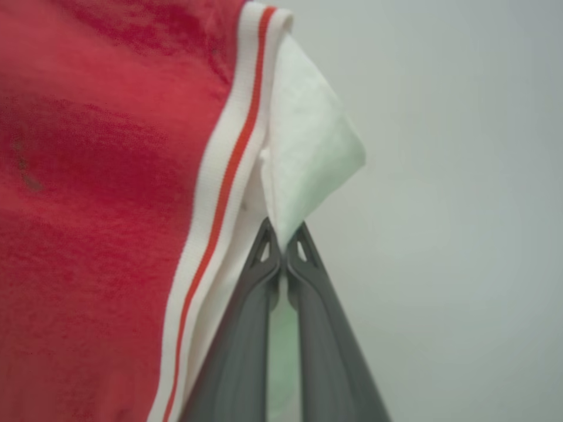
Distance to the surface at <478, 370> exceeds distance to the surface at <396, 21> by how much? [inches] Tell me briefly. That's about 3.5 inches.
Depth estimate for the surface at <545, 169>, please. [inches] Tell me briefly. Its depth is about 11.7 inches.
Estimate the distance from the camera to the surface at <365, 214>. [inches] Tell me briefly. That's 13.0 inches.
